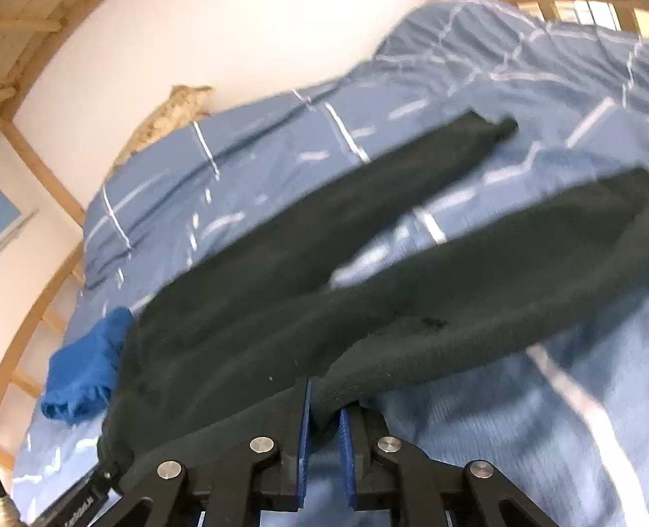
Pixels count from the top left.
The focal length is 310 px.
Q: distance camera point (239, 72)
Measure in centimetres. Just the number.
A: 98.3
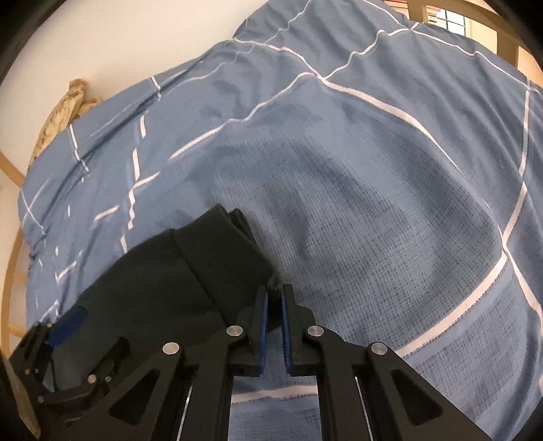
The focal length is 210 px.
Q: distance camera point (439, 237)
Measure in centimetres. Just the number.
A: 10.2
